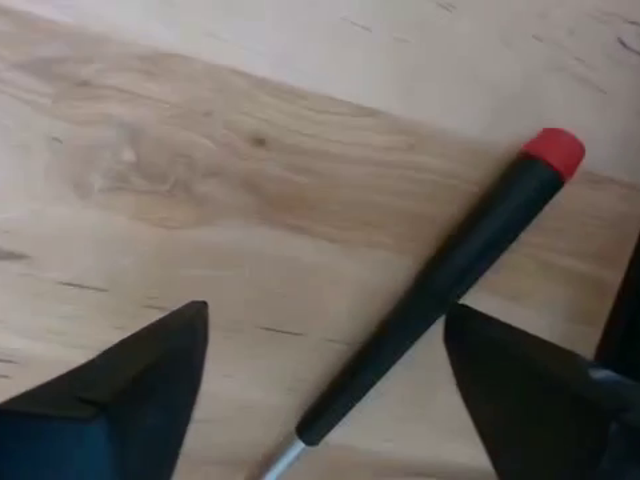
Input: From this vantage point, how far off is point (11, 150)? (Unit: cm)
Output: 11.0
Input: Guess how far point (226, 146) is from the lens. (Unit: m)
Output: 0.117
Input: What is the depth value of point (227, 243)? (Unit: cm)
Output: 12.1
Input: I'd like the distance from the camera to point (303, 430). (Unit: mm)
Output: 130
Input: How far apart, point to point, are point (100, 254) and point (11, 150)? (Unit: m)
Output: 0.036
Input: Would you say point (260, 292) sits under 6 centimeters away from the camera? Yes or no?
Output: no
